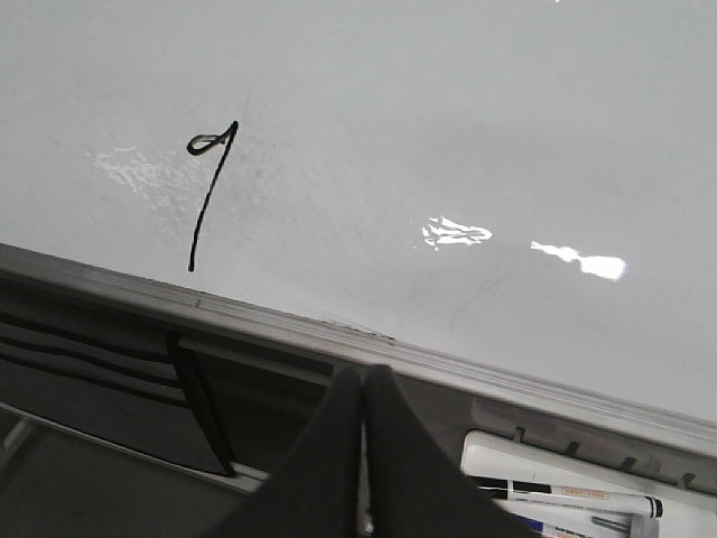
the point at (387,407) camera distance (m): 0.092
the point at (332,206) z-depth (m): 0.336
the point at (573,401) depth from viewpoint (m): 0.309
